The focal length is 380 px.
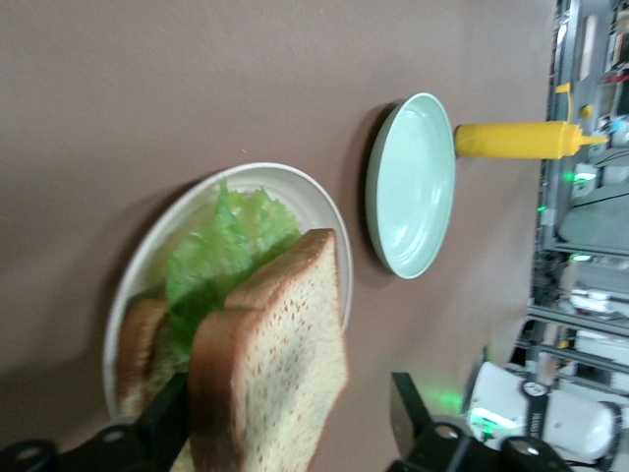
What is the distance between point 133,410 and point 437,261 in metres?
0.488

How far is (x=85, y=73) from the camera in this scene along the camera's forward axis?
174 millimetres

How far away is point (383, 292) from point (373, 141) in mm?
172

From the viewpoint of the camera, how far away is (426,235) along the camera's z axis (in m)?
0.488

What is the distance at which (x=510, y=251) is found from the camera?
40.72 inches

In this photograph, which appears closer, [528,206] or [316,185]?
[316,185]

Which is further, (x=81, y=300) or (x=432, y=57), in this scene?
(x=432, y=57)

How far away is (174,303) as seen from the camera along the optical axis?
0.603 ft

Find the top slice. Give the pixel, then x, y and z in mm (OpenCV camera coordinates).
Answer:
(280,369), at (-16, 55, 162)

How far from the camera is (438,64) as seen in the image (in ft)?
1.581

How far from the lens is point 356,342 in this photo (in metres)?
0.404

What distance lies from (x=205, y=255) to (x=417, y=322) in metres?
0.416

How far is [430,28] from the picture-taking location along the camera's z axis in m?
0.452

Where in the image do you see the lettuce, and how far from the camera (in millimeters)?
(224, 247), 189 millimeters

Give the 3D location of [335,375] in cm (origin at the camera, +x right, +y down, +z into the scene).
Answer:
(1.1, 8.2, 23.2)

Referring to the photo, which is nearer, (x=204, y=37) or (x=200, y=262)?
(x=200, y=262)

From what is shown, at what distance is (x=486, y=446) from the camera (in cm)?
11.0

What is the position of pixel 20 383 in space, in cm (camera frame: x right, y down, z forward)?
(-13.2, 6.4, 16.8)

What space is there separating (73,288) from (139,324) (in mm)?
37
